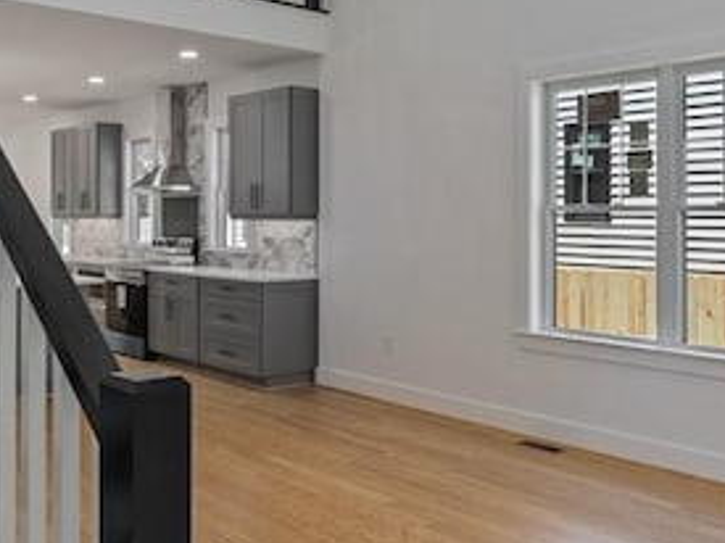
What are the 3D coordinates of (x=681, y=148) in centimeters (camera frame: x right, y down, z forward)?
(161, -65, 451)

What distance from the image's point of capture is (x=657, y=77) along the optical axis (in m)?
4.56

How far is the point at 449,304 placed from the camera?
553cm

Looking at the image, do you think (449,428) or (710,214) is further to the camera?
(449,428)

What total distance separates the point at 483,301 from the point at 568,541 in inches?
79.0

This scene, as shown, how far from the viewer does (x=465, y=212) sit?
5.40 meters

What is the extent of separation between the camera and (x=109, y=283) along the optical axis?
25.1 ft

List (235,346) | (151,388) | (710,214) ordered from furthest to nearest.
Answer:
(235,346)
(710,214)
(151,388)

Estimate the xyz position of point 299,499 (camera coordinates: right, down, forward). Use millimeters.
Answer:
(-308, 1020, 3870)

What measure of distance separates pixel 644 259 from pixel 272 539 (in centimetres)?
253

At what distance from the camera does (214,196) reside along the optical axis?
25.0 feet

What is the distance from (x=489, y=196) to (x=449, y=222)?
353 millimetres

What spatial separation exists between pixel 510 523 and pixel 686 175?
6.67 feet

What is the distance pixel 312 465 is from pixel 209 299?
250 cm

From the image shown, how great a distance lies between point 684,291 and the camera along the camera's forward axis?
457 cm

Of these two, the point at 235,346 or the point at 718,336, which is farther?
the point at 235,346

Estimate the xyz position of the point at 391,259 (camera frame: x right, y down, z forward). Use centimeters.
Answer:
(17, -10, 589)

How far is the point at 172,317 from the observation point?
7003 millimetres

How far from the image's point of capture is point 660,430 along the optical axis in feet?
15.1

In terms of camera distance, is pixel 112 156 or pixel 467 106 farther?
pixel 112 156

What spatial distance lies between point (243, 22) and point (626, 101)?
2579mm

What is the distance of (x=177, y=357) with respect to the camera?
7080 mm

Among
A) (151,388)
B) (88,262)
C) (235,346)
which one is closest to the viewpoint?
(151,388)
